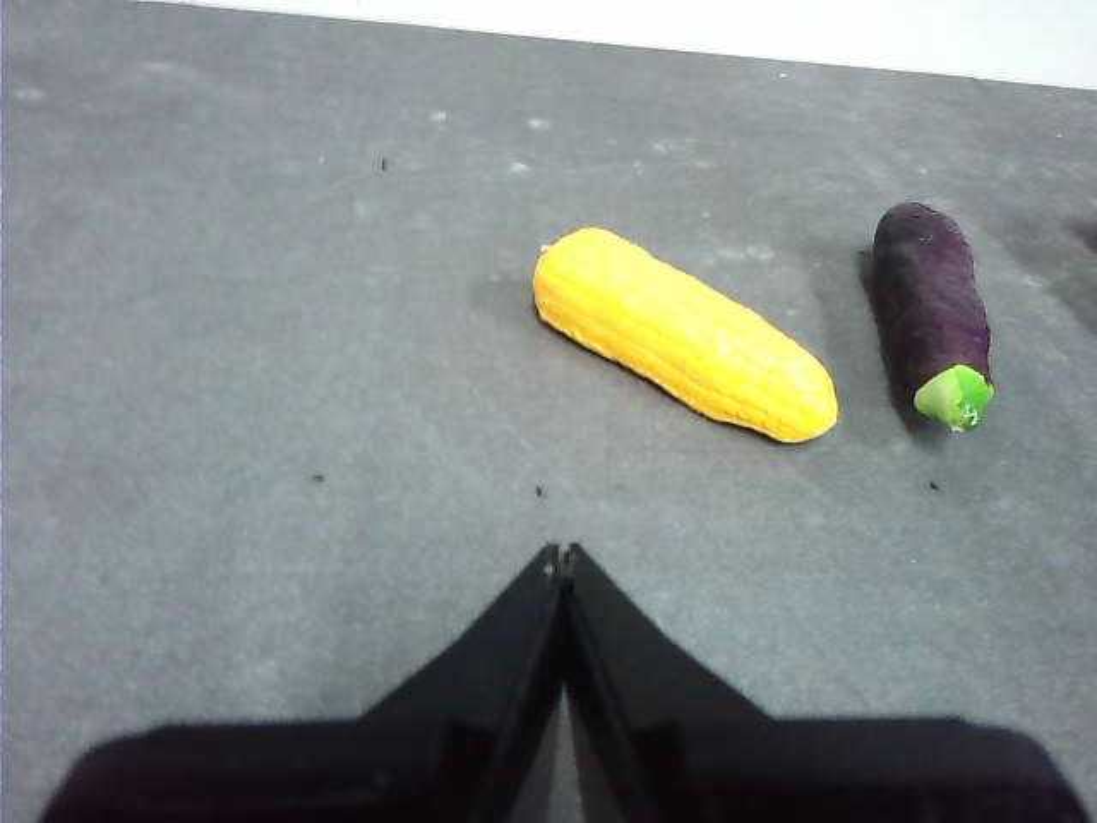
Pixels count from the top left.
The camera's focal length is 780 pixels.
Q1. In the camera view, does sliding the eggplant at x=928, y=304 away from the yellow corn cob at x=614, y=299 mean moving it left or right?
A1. right

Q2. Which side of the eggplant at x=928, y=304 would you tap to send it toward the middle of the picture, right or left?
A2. right

